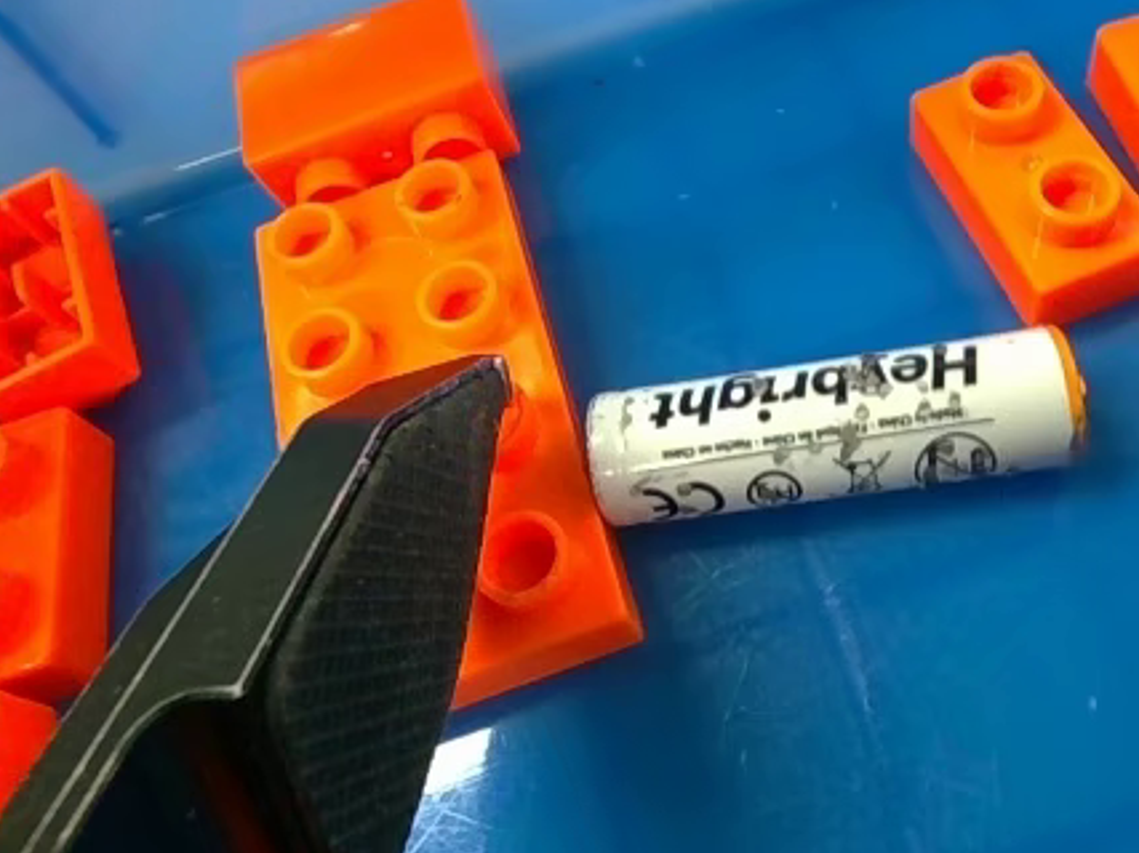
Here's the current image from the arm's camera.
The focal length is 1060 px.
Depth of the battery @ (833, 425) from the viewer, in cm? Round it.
11 cm.
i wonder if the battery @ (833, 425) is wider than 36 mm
No.
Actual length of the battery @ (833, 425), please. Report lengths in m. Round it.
0.05 m.
